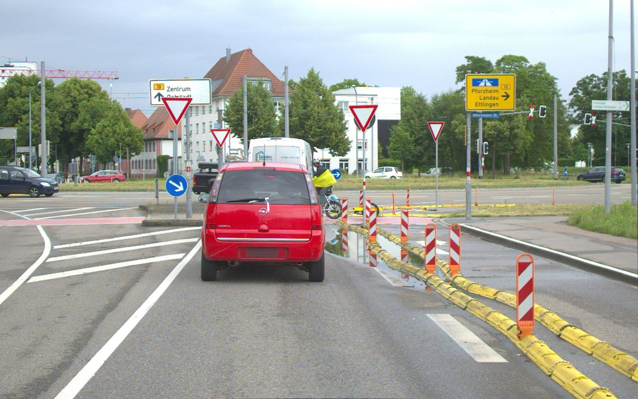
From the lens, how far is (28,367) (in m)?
8.68

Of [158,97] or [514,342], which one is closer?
[514,342]

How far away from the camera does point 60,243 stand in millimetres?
23907

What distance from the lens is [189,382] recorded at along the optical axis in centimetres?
790

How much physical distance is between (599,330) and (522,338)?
1.28m

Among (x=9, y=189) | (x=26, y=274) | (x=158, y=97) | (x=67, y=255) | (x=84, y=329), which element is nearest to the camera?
(x=84, y=329)

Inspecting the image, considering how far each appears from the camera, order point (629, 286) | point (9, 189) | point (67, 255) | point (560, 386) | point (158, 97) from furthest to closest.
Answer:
point (9, 189), point (158, 97), point (67, 255), point (629, 286), point (560, 386)

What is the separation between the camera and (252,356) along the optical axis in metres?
9.25

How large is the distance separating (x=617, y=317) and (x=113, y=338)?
5283 mm

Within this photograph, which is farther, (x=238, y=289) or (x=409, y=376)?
(x=238, y=289)

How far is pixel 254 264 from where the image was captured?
1530cm

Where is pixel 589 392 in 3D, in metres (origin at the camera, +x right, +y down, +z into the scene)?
(1.81, 1.30, 7.58)

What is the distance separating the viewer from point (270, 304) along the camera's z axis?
12.7 meters

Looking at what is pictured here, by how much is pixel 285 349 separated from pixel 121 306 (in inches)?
131

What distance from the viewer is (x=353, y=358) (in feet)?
29.6

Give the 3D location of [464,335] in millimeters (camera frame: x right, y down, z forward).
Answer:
(1358, 1282, 10485)

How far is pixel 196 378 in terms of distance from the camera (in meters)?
8.17

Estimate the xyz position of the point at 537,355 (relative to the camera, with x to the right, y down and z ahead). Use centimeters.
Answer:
(183, 132, 943)

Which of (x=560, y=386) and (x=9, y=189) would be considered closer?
(x=560, y=386)

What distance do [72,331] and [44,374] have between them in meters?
2.24

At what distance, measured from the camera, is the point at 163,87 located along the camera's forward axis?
33848 millimetres

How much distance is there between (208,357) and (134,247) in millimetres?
13121

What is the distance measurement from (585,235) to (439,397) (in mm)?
17090
